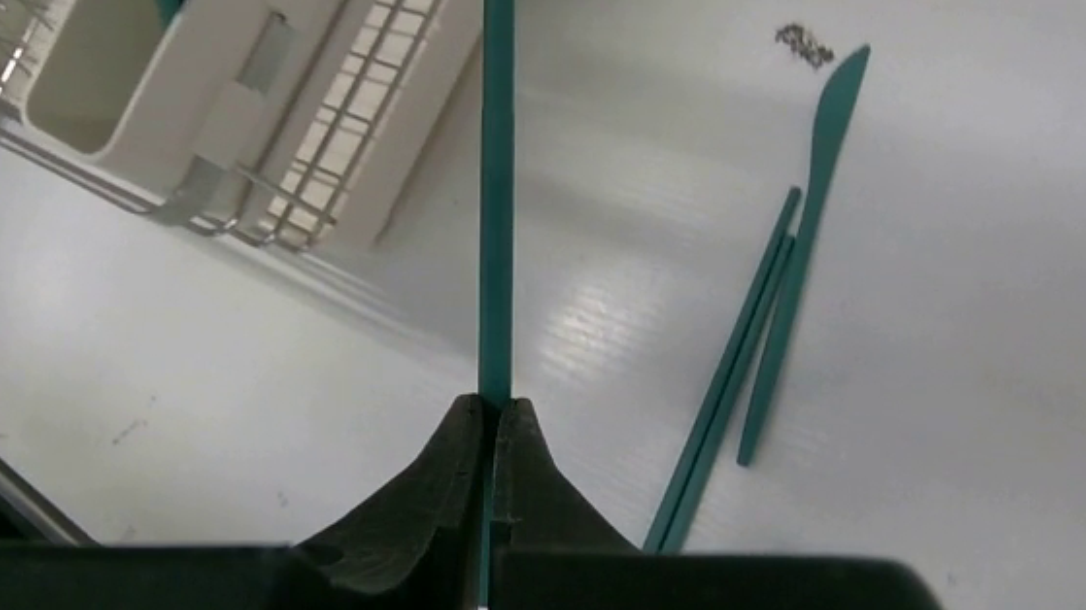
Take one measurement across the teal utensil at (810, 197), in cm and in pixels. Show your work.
Actual span: about 18.2 cm
Edges: (738, 455), (851, 55)
Span in pixels = sqrt((851 - 738)^2 + (455 - 55)^2) = 416 px
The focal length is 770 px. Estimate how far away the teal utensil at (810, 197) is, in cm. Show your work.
Distance from the camera = focal length * actual span / span in pixels = 770 * 18.2 / 416 = 33.7 cm
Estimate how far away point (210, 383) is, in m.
0.44
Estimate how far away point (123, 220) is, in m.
0.50
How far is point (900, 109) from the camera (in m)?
0.32
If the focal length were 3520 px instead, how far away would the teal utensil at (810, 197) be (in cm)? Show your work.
Distance from the camera = focal length * actual span / span in pixels = 3520 * 18.2 / 416 = 154.0 cm
